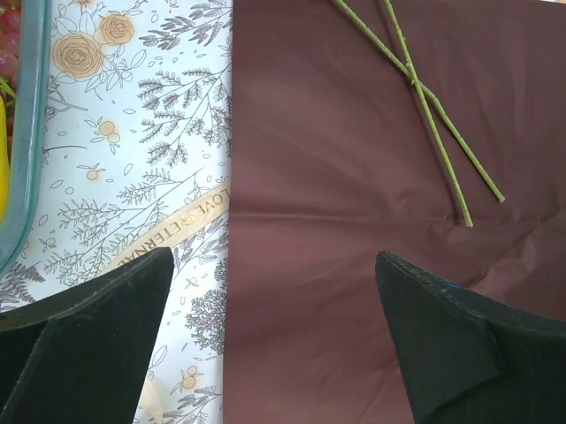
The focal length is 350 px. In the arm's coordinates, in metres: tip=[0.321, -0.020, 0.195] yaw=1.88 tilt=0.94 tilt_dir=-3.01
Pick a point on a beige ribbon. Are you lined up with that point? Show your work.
Beige ribbon: pixel (191, 218)
Spot straight below the gripper: (229, 242)
Error right in the image ≈ -0.035 m
Error up in the image ≈ 0.022 m
Image right, in the arm's axes = (cos(yaw), sin(yaw)) = (cos(1.88), sin(1.88)) = (-0.304, 0.953)
Image up, in the arm's axes = (-sin(yaw), cos(yaw)) = (-0.953, -0.304)
Move = error right * image right + error up * image up = -0.035 * (-0.304, 0.953) + 0.022 * (-0.953, -0.304) = (-0.010, -0.040) m
New position = tip + move = (0.321, -0.020) + (-0.010, -0.040) = (0.311, -0.060) m
Length of the move = sqrt((-0.010)^2 + (-0.040)^2) = 0.041 m
Lined up (within 0.02 m)? 0.041 >= 0.02, so no
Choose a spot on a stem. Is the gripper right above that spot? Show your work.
Stem: pixel (496, 190)
Spot straight below the gripper: (229, 242)
Error right in the image ≈ 0.300 m
Error up in the image ≈ 0.058 m
Image right, in the arm's axes = (cos(yaw), sin(yaw)) = (cos(1.88), sin(1.88)) = (-0.304, 0.953)
Image up, in the arm's axes = (-sin(yaw), cos(yaw)) = (-0.953, -0.304)
Move = error right * image right + error up * image up = 0.300 * (-0.304, 0.953) + 0.058 * (-0.953, -0.304) = (-0.146, 0.268) m
New position = tip + move = (0.321, -0.020) + (-0.146, 0.268) = (0.175, 0.248) m
Length of the move = sqrt((-0.146)^2 + 0.268^2) = 0.305 m
Lined up (within 0.02 m)? 0.305 >= 0.02, so no
